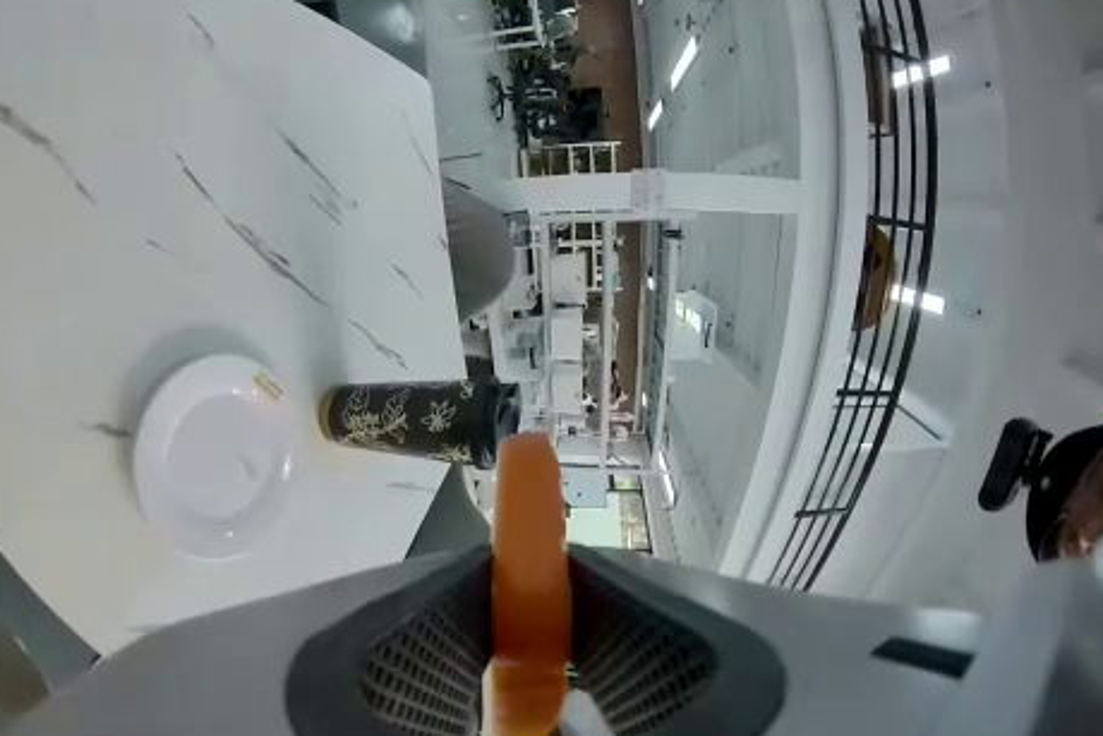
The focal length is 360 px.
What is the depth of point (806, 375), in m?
2.155
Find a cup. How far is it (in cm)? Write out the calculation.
Position in the image: (413, 420)
Endpoints: (419, 382), (419, 456)
Apparent size = 456 - 382 = 74 px
Physical size ≈ 6.8 cm
Depth = focal length * physical size / apparent size = 360 * 6.8 / 74 = 33.1 cm
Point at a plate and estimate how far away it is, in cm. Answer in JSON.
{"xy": [214, 454], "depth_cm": 21.4}
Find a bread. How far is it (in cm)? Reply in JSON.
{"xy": [526, 521], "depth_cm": 10.0}
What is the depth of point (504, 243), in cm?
95.6
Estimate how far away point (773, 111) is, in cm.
207.7
